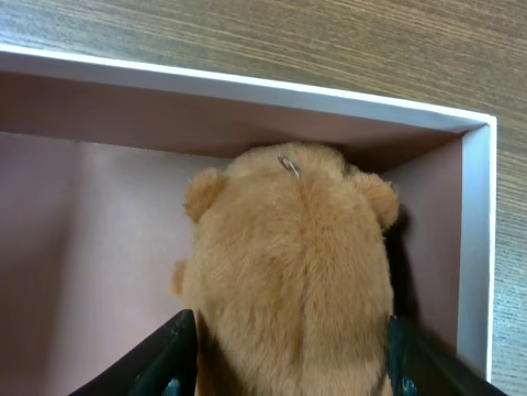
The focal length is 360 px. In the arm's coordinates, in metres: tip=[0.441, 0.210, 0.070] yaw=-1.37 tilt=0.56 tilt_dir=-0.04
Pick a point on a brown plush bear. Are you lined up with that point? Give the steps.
Brown plush bear: pixel (292, 274)
Going straight down, the gripper lands at: (297, 327)
Offset right in the picture ≈ -0.003 m
Offset up in the picture ≈ 0.014 m
Picture right, in the arm's axes = (cos(yaw), sin(yaw)) = (cos(-1.37), sin(-1.37)) = (0.199, -0.980)
Picture up, in the arm's axes = (-sin(yaw), cos(yaw)) = (0.980, 0.199)
Move = offset right × picture right + offset up × picture up = -0.003 × (0.199, -0.980) + 0.014 × (0.980, 0.199) = (0.013, 0.006) m
Goal = tip + move = (0.441, 0.210) + (0.013, 0.006) = (0.454, 0.216) m
Distance to move = √(0.013² + 0.006²) = 0.014 m
Lined up (within 0.02 m)? 0.014 < 0.02, so yes
